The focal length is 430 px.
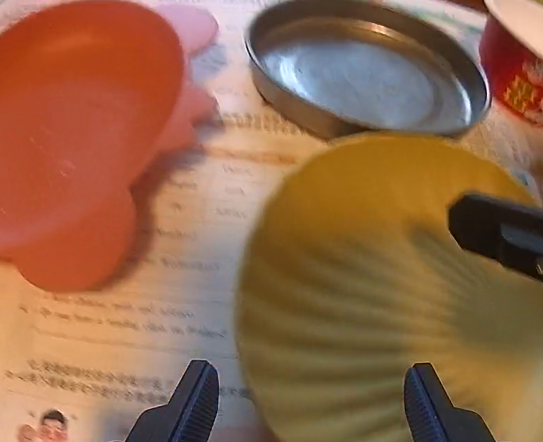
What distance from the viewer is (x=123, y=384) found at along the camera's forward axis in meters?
0.134

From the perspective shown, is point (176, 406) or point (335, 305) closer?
point (176, 406)

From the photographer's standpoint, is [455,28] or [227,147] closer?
[227,147]

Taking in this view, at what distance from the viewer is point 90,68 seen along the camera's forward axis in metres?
0.199

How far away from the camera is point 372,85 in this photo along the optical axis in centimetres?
22.9

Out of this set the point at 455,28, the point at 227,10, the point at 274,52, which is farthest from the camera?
the point at 455,28

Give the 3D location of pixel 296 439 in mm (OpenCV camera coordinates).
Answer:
(6, 63, 113)

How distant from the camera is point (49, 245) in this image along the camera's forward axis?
0.133 metres

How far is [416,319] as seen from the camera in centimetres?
15.4

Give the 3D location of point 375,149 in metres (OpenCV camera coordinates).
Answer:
(0.043, -0.030, 0.171)

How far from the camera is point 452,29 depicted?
28.7 cm

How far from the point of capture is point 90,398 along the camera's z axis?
130mm

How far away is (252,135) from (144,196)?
0.059m

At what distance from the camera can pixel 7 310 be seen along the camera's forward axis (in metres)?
0.142

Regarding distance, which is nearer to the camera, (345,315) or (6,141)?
(345,315)

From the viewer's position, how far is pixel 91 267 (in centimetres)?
13.3

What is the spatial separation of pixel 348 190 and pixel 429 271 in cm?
4.7

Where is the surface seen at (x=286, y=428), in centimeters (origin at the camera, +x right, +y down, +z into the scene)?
(0.3, 6.0, 11.4)

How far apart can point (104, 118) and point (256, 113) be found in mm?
74

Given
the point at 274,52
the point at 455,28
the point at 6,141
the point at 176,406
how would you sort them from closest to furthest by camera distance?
the point at 176,406, the point at 6,141, the point at 274,52, the point at 455,28

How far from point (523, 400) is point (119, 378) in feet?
0.498

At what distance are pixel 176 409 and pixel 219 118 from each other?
14.5cm

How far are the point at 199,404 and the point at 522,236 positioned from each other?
95mm
